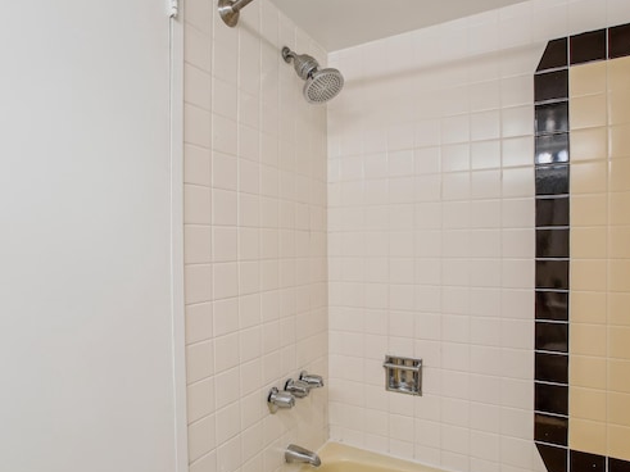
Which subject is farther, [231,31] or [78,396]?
[231,31]

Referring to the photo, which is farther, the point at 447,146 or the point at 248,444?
the point at 447,146

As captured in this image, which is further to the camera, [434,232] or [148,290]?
[434,232]

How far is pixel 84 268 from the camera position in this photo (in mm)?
807

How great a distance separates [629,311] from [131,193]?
1.51 metres

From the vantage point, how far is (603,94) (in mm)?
1196

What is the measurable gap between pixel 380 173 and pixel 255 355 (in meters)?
0.87

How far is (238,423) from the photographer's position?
1.19 meters

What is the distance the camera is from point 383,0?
1.33 m

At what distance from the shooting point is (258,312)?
1283mm

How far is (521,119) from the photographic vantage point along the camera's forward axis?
4.34 ft

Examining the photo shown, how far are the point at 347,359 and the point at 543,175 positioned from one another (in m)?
1.08

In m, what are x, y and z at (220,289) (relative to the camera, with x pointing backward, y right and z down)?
(-1.14, -0.28, 0.16)

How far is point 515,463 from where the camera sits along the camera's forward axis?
1.33 m

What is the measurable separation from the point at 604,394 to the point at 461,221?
75 cm

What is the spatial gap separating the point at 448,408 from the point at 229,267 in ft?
3.35

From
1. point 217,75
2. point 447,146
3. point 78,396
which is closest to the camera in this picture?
point 78,396

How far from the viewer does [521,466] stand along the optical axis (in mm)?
1320

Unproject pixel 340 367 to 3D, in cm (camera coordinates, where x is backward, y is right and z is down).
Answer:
(-167, 12, 59)

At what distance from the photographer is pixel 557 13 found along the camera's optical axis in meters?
1.27

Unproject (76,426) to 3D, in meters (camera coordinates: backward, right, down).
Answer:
(-0.79, -0.48, 0.39)

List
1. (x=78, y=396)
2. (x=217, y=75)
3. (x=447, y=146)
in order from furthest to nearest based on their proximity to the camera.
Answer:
(x=447, y=146) → (x=217, y=75) → (x=78, y=396)

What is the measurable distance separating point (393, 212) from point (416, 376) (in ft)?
2.22
